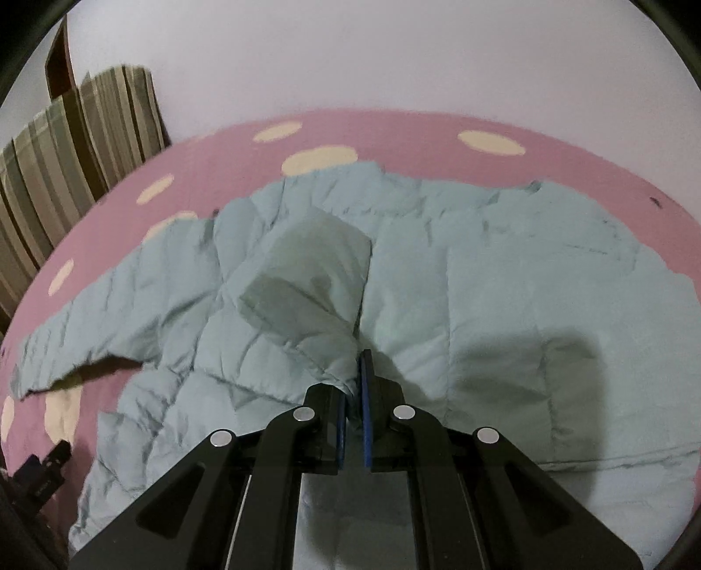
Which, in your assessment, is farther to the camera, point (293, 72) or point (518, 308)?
point (293, 72)

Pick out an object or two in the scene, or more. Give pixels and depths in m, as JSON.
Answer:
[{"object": "jacket", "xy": [504, 285], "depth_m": 0.167}]

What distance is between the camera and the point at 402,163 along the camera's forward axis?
0.330m

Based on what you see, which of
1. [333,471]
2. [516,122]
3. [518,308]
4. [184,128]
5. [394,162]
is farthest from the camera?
[184,128]

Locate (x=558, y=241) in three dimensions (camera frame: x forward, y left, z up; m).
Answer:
(0.182, -0.190, 0.046)

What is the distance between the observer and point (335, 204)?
0.787 feet

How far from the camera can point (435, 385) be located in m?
0.137

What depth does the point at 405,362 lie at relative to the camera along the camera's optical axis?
0.483ft

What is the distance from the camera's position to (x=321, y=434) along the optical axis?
0.254ft

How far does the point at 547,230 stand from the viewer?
7.56 inches

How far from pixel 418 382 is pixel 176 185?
0.573 metres

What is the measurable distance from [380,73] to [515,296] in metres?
0.635

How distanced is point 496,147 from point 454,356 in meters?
0.400

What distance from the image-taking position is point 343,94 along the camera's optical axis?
0.562 meters

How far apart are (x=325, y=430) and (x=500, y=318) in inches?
5.21

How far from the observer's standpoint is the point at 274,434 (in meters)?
0.070

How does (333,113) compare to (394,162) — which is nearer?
(394,162)

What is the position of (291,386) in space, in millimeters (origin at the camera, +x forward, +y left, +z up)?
(138, 30, -51)
